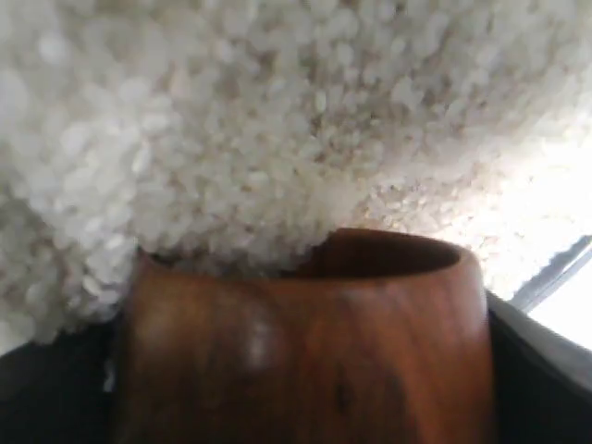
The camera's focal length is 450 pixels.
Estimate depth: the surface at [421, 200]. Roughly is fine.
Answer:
0.12 metres
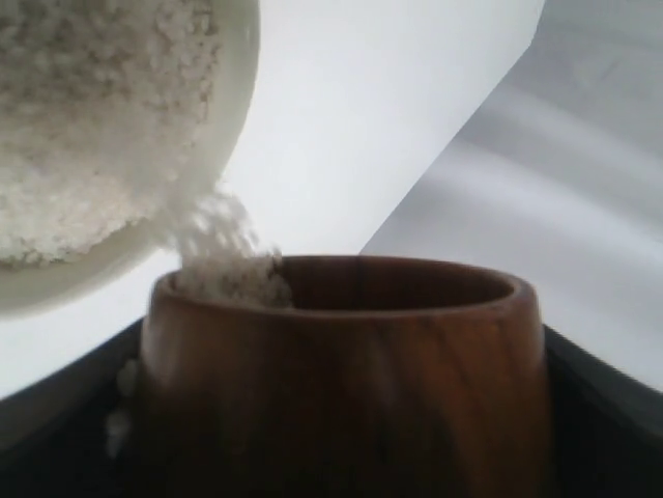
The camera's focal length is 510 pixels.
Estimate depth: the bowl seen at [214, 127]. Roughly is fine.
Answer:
0.18 metres
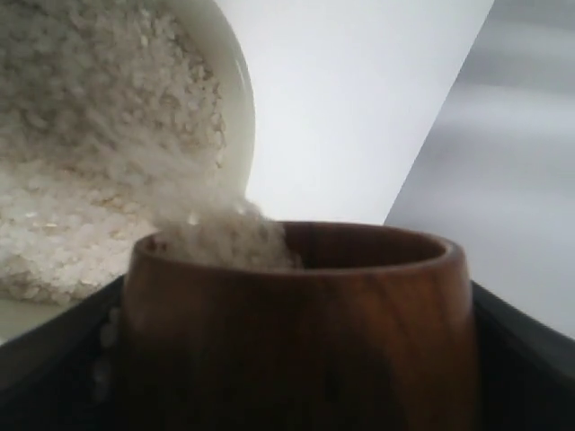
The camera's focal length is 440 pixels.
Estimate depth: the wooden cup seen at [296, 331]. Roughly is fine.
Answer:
0.07 metres
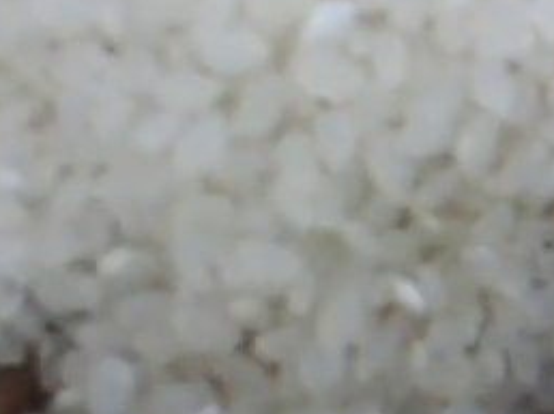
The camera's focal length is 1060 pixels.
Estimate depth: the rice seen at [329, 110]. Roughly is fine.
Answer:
0.08 metres
